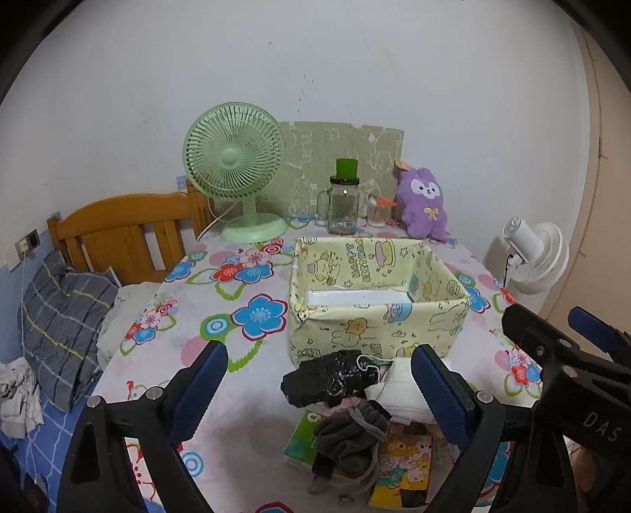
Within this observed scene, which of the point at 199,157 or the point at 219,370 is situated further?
the point at 199,157

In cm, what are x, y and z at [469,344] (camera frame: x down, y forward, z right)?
(10.0, 29.2, 22.0)

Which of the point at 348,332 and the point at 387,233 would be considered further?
the point at 387,233

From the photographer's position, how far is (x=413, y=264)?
14.17 inches

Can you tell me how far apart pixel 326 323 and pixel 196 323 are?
0.218m

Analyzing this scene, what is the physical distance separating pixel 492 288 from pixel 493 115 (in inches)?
24.29

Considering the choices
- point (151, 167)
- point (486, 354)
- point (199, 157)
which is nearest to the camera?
point (486, 354)

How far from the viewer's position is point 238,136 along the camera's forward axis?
1.276 ft

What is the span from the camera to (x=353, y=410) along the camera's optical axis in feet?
0.557

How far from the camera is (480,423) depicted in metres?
0.051

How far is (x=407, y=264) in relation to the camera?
36.2cm

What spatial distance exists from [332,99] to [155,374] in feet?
2.348

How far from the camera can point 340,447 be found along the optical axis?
149 mm

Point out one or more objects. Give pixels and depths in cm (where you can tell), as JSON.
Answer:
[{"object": "purple plush", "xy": [421, 205], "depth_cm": 57.7}, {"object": "yellow fabric storage box", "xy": [378, 327], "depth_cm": 22.6}, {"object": "green desk fan", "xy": [236, 173], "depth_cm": 42.9}, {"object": "grey drawstring pouch", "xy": [351, 435], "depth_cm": 15.5}, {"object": "folded white cloth", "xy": [398, 388], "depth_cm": 19.8}, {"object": "grey pillow", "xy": [59, 327]}]

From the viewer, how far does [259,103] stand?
529 mm

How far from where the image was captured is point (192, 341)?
29.6 cm

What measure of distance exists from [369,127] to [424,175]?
211 millimetres

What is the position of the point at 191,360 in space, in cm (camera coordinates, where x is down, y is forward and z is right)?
(10.8, 26.9, -16.2)
